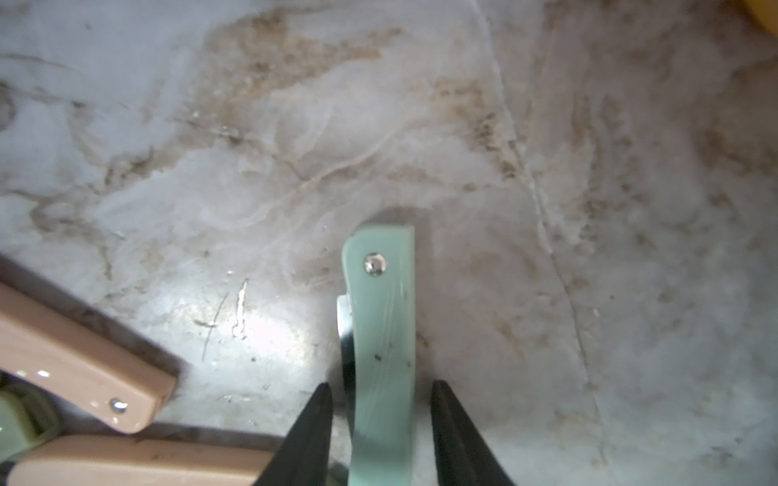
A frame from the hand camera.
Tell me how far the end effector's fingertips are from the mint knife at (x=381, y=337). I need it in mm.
27 mm
